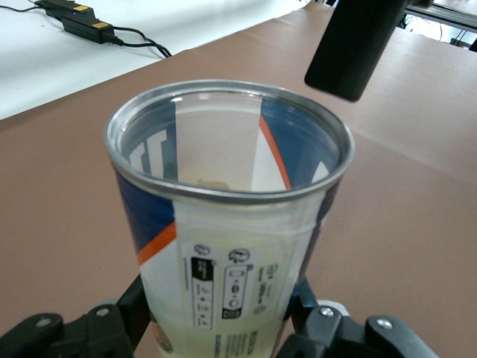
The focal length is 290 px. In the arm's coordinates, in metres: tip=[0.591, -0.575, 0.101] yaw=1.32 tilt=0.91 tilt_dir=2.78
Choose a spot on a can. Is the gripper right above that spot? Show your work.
Can: at (223, 224)
Going straight down, the gripper lands at: (212, 349)
Gap right in the image ≈ -0.006 m (measured in the arm's xy plane; from this camera angle, the point appears right of the landing spot)
Gap up in the image ≈ -0.025 m (measured in the arm's xy plane; from this camera angle, the point appears above the landing spot)
Image right, in the arm's axes = (cos(yaw), sin(yaw)) = (cos(1.32), sin(1.32)) = (0.248, 0.969)
Image up, in the arm's axes = (-sin(yaw), cos(yaw)) = (-0.969, 0.248)
Move = gap right * image right + gap up * image up = -0.006 * (0.248, 0.969) + (-0.025) * (-0.969, 0.248) = (0.023, -0.012) m
New position = tip + move = (0.591, -0.575) + (0.023, -0.012) = (0.614, -0.587) m
Distance to move = sqrt(0.023^2 + (-0.012)^2) = 0.026 m
Lined up (within 0.02 m)? 0.026 >= 0.02, so no
